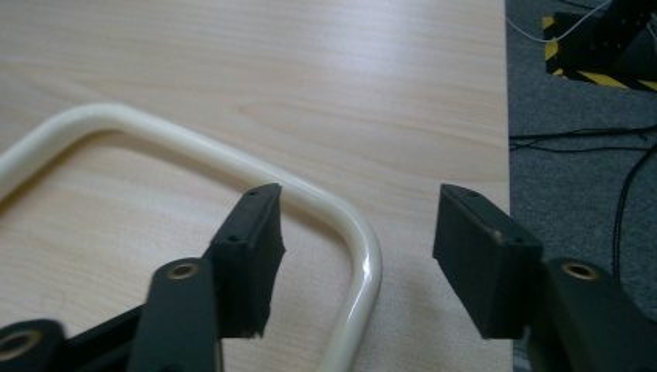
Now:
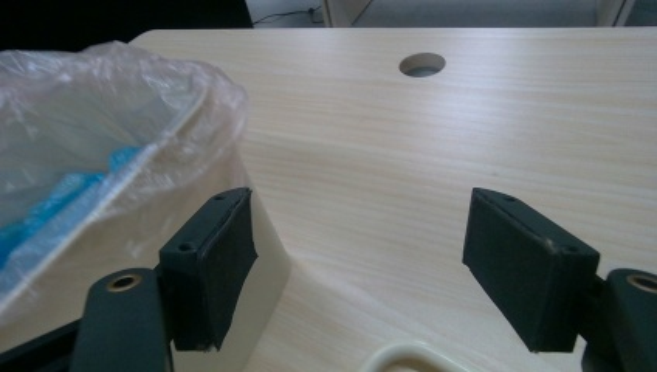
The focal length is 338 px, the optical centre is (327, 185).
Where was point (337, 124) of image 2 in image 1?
out of view
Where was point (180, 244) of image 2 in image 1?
on the gripper
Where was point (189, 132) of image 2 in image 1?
out of view
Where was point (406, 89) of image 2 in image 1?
out of view
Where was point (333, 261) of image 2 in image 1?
[59, 63]
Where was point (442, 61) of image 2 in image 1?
out of view
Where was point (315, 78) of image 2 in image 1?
out of view
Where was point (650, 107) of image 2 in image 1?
out of view
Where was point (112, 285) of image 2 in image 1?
on the gripper
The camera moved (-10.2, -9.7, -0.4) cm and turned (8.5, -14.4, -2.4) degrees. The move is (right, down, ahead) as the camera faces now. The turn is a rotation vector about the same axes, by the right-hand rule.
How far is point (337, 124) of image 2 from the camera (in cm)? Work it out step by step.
Match in image 1: out of view, so can't triangulate
Depth: about 33.3 cm
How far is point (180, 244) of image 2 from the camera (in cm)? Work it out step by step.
Match in image 1: it moves with the camera, so can't triangulate
Depth: about 7.0 cm
